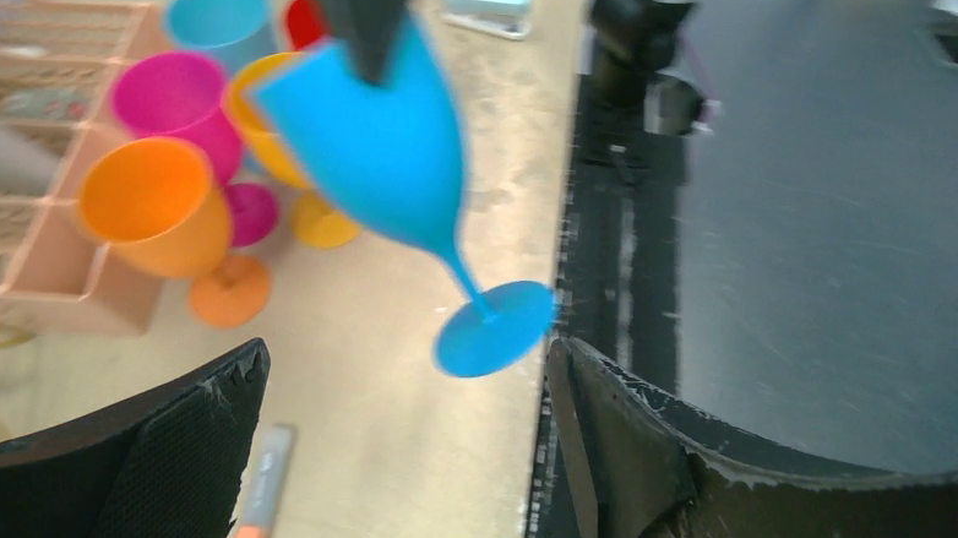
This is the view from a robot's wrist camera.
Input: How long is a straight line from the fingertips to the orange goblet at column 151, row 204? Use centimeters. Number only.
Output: 32.6
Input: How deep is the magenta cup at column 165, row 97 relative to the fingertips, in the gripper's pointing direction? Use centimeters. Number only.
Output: 29.1
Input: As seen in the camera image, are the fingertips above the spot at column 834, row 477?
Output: yes
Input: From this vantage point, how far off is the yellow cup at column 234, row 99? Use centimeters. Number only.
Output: 37.8
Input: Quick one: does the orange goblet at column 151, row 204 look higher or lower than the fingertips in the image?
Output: higher
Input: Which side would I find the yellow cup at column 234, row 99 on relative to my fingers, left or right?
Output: left
